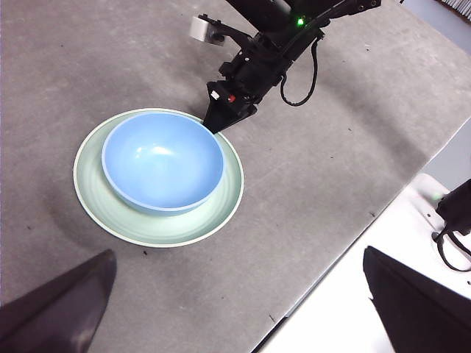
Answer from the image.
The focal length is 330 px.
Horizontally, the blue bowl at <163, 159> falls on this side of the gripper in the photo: left
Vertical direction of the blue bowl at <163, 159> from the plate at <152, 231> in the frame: up
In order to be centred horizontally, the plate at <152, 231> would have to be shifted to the right.
